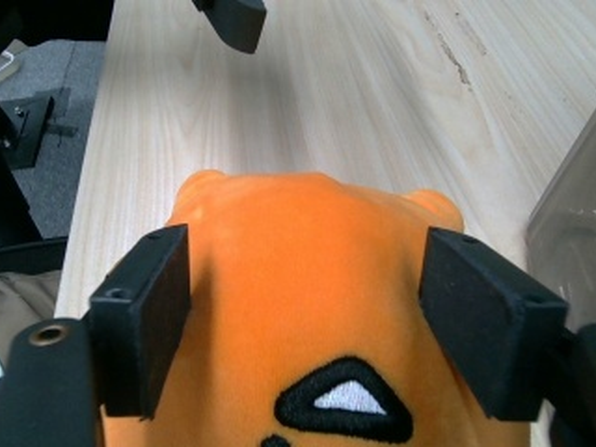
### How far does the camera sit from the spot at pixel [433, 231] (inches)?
I'd say 3.5 in.

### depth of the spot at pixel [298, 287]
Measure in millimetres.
Depth: 77 mm.

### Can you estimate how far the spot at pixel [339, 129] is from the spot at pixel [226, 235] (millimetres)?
It comes to 192 mm.

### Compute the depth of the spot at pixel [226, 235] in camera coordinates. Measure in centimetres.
Looks like 9.2 cm.

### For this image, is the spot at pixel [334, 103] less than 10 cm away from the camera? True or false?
false

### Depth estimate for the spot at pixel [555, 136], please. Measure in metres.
The depth is 0.263 m.

